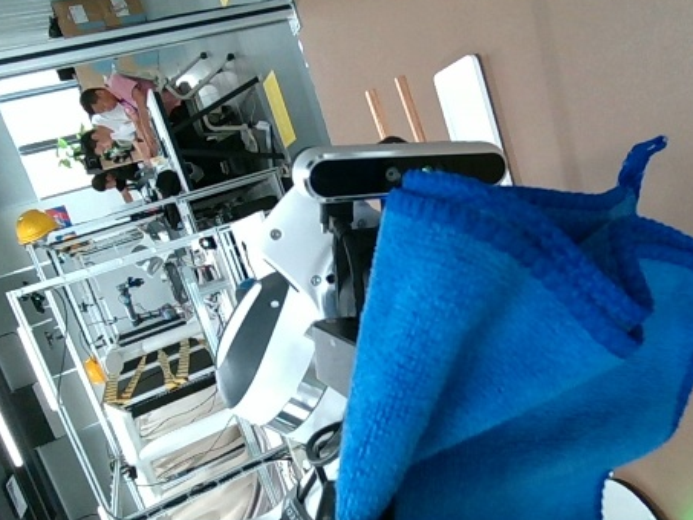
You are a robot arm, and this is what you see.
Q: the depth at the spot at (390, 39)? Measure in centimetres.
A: Roughly 94.9 cm.
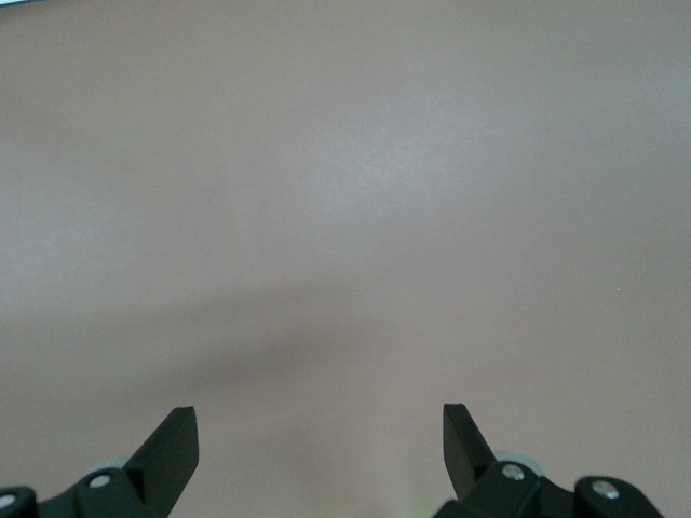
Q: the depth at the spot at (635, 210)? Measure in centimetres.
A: Roughly 65.0 cm.
